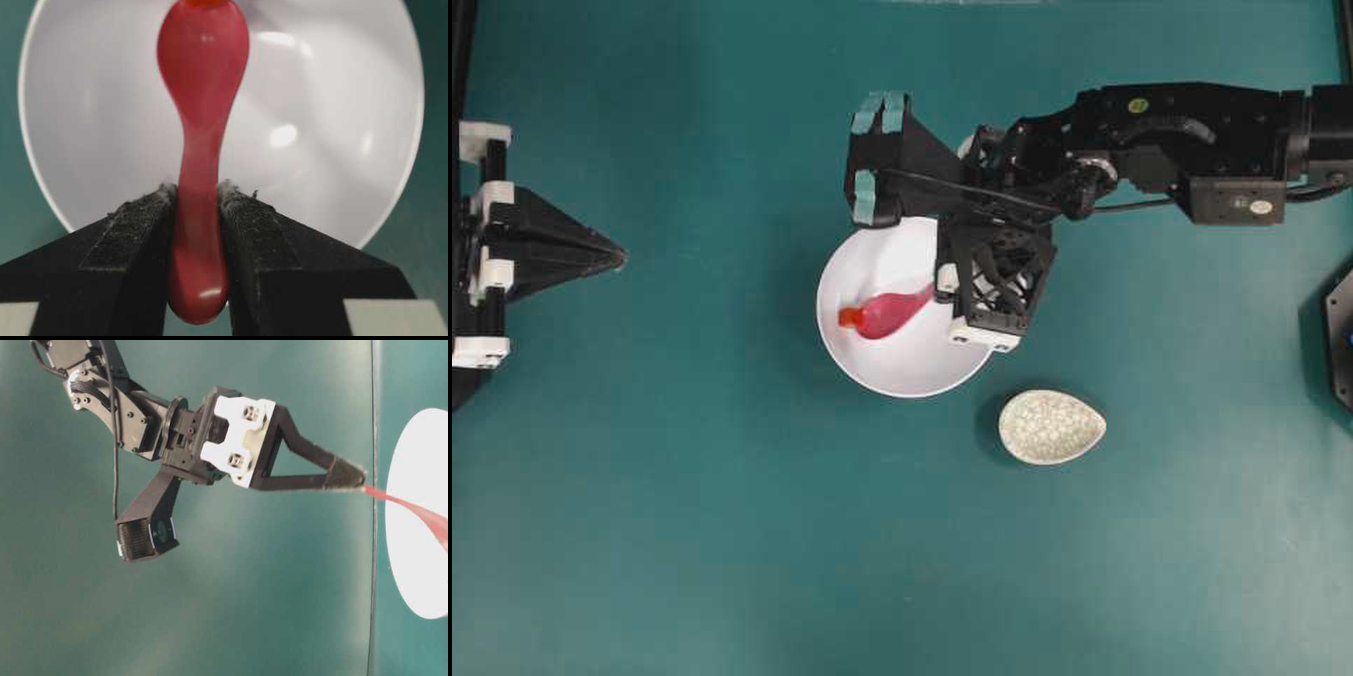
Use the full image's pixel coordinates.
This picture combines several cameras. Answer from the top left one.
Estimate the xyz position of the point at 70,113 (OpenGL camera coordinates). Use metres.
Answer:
(-0.066, 0.023, -0.236)

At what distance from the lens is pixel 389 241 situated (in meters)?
0.277

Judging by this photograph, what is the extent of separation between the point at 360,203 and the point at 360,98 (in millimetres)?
43

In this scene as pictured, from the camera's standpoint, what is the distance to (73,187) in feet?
0.756

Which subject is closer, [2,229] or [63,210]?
[63,210]

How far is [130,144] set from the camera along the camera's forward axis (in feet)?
0.849

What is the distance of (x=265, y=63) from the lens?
10.07 inches

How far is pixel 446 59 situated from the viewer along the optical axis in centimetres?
25.7

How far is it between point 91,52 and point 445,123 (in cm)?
16.5

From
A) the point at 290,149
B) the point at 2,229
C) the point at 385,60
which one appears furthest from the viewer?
the point at 2,229

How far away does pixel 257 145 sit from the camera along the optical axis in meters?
0.264

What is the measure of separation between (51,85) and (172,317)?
0.468ft

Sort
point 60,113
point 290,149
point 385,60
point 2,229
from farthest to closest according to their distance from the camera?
point 2,229
point 290,149
point 60,113
point 385,60

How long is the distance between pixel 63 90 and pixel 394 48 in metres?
0.132

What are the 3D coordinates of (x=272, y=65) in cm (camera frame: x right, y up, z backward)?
(2.2, 4.7, -25.5)

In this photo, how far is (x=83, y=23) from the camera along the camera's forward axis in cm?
22.6

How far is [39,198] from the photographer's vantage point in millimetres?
297

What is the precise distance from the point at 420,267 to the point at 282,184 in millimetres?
86

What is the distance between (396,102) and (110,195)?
124 millimetres

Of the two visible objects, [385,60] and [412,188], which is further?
[412,188]

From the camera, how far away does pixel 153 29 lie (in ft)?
0.818

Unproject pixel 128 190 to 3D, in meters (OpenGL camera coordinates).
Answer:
(-0.043, -0.010, -0.251)
